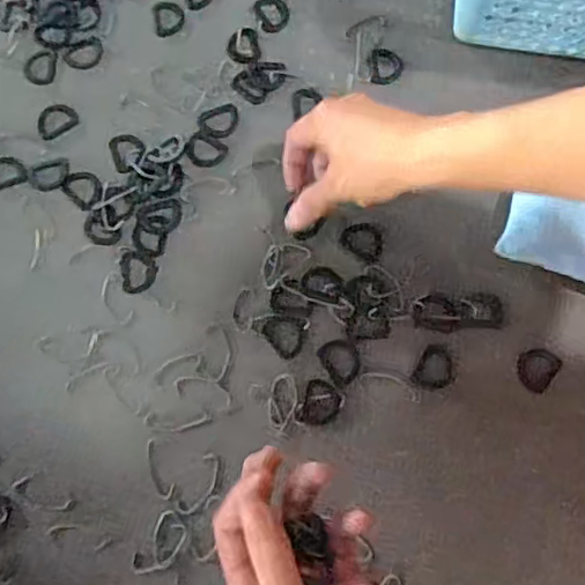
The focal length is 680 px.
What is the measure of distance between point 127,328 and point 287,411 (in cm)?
12.0

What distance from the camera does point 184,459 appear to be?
1.408 feet

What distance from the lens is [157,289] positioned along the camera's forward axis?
0.459 metres

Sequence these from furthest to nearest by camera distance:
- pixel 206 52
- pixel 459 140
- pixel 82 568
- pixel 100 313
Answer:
pixel 206 52
pixel 100 313
pixel 82 568
pixel 459 140

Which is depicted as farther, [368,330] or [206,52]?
[206,52]

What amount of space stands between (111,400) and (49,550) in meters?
0.095

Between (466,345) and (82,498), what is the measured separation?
0.263 m

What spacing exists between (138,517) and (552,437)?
0.872ft

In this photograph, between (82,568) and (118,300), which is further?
(118,300)

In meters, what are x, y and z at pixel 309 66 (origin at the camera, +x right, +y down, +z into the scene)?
(0.013, -0.169, 0.505)

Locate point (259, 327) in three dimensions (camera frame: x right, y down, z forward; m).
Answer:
(-0.022, 0.023, 0.451)

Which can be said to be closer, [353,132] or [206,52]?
[353,132]

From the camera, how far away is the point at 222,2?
52.1 centimetres

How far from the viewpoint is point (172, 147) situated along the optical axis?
483mm

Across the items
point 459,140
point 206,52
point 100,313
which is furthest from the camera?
point 206,52

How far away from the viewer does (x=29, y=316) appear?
0.454 meters

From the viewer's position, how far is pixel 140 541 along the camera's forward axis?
16.31 inches

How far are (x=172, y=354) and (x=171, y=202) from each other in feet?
0.353

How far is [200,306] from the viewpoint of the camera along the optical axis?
0.455 meters

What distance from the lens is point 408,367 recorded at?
1.462 ft

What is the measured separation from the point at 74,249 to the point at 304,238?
15.8cm

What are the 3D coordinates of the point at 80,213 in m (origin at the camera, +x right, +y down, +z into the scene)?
(-0.147, -0.055, 0.471)

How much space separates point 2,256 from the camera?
0.465m
